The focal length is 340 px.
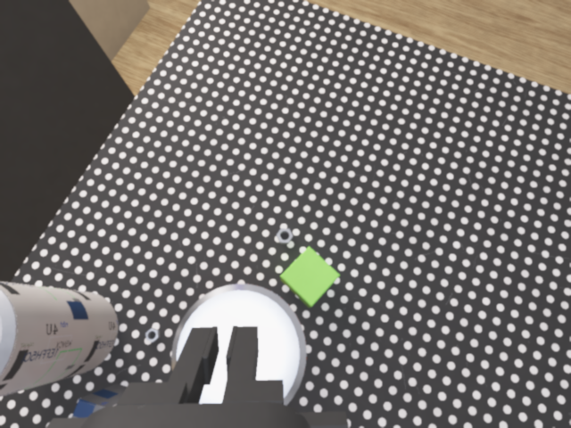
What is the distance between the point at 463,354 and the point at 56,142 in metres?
0.82

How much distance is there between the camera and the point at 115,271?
0.31 meters

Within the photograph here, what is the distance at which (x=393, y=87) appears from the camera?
0.36 metres

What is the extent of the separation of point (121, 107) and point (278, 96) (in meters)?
0.67

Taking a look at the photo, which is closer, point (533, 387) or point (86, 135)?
point (533, 387)

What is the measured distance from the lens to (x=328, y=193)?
0.33 m

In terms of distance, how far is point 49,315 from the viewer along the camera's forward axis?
0.684ft

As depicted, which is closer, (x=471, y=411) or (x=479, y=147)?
(x=471, y=411)

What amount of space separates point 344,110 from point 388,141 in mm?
55

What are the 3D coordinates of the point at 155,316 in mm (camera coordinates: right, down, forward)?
(-112, 88, 295)

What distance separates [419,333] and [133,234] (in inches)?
10.58

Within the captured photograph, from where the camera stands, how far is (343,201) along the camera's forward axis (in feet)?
1.06

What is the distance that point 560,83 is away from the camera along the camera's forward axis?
1435 millimetres

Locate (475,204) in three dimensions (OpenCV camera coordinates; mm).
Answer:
(179, -9, 323)

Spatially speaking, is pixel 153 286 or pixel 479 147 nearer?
pixel 153 286

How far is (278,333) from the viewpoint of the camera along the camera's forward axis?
0.612ft

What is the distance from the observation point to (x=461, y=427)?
0.27m
